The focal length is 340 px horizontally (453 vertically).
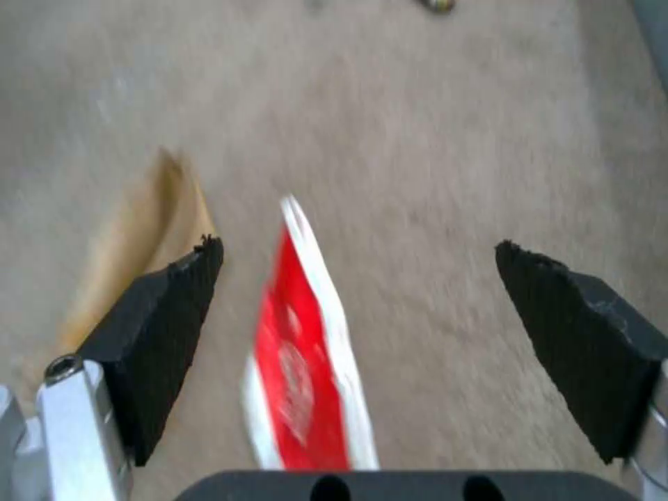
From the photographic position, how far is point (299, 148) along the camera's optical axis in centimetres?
38.3

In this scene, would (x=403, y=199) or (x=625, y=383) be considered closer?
(x=625, y=383)

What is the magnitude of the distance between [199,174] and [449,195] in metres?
0.27

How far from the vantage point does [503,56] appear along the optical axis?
551 millimetres

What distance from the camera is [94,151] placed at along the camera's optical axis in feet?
1.13

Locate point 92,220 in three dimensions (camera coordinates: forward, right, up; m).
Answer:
(0.304, -0.220, 0.020)

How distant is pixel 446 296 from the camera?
0.31 metres

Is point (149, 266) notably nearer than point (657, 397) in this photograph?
No

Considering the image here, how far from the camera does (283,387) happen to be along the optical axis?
22.1 cm

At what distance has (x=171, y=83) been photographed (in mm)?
410

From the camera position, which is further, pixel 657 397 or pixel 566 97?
pixel 566 97

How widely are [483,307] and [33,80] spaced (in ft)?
1.71

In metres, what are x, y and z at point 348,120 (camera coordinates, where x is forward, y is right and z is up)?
(0.420, 0.017, 0.122)

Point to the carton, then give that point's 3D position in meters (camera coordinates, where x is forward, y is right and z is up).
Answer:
[300,362], at (0.207, -0.021, -0.052)

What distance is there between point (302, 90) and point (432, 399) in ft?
1.05

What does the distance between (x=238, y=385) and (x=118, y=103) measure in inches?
11.73

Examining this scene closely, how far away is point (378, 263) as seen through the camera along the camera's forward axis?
0.32 meters

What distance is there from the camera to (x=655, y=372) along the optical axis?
7.1 centimetres
